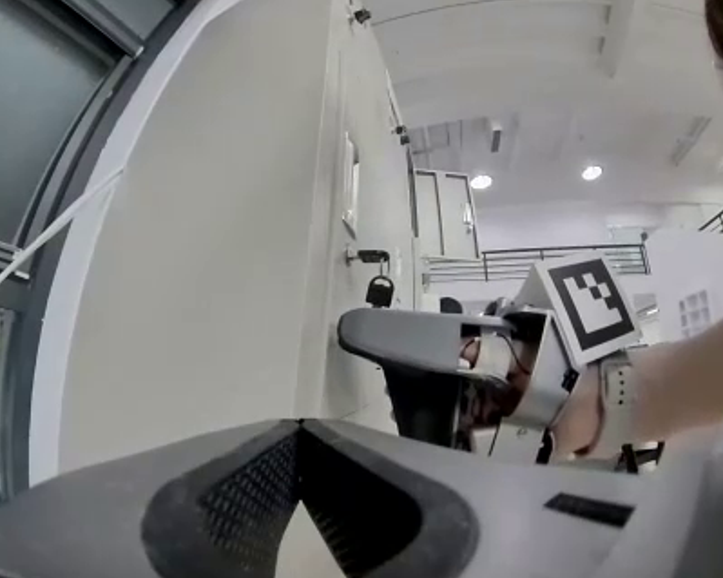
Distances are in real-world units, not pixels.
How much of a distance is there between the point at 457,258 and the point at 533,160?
18.439 ft

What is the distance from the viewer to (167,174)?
0.283 metres

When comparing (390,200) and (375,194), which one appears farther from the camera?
(390,200)

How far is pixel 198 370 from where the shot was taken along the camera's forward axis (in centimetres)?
18.5

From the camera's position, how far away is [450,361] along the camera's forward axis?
14.6 centimetres

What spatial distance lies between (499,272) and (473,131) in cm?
346.7

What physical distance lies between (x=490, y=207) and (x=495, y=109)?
5661mm

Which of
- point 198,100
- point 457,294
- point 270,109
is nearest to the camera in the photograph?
point 270,109

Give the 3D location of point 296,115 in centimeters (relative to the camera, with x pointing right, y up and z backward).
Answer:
(-5.6, 16.6, -22.6)

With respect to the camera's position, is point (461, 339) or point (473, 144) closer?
point (461, 339)

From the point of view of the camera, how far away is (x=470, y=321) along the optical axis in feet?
0.493

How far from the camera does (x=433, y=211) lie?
1.144 metres

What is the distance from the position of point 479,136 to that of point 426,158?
114.1 centimetres

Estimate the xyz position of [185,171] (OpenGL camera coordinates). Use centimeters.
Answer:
(-20.6, 14.4, -26.7)

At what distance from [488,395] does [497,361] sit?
1.46 inches

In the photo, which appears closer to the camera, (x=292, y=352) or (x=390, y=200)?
(x=292, y=352)

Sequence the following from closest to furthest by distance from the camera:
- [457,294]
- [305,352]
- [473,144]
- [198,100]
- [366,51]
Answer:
[305,352]
[198,100]
[366,51]
[473,144]
[457,294]

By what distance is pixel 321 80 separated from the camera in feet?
0.755

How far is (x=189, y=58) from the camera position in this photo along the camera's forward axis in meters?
0.425

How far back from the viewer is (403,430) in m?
0.195

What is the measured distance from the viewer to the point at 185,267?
21.9 cm

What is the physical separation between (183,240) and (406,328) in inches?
8.87

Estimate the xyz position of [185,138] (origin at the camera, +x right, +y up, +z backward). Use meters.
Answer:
(-0.233, 0.210, -0.293)
